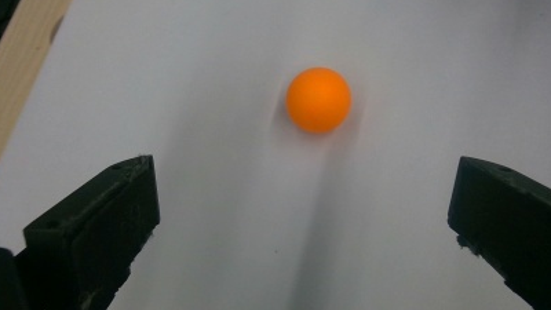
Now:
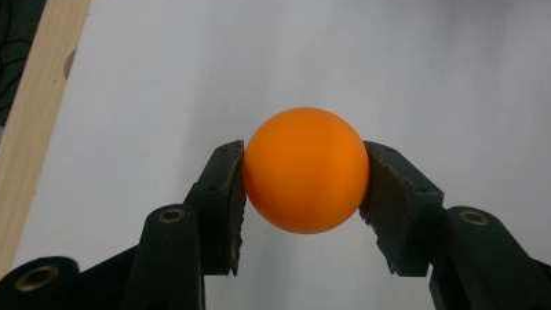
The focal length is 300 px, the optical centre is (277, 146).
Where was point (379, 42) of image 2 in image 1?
[431, 32]
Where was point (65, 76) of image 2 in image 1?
[49, 43]
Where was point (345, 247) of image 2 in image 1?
[373, 282]
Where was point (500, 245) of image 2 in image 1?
on the gripper
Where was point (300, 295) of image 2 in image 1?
out of view
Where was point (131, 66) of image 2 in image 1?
[128, 37]
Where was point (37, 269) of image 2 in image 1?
on the gripper
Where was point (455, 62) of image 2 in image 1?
[527, 63]
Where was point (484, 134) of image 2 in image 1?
out of view
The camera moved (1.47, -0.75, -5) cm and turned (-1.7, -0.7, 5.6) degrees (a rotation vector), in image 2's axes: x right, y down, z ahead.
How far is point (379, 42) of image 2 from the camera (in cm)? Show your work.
Match in image 1: (431, 32)
Lens distortion: small
Corrected for the turn = (431, 32) rotated by (1.7, 0.7, -5.6) degrees = (425, 6)
Parallax in x = 425 - 379 = 46 px
Pixels from centre = 425 - 277 = 148 px
Depth = (focal length * move right - pixels from centre * move ahead) / parallax = (300 * 1.47 - 148 * (-5)) / 46 = (441 - (-740)) / 46 = 1181 / 46 = 25.7 cm
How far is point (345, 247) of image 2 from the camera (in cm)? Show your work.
Match in image 1: (373, 282)
Lens distortion: small
Corrected for the turn = (373, 282) rotated by (1.7, 0.7, -5.6) degrees = (388, 262)
Parallax in x = 388 - 345 = 43 px
Pixels from centre = 388 - 277 = 111 px
Depth = (focal length * move right - pixels from centre * move ahead) / parallax = (300 * 1.47 - 111 * (-5)) / 43 = (441 - (-555)) / 43 = 996 / 43 = 23.2 cm
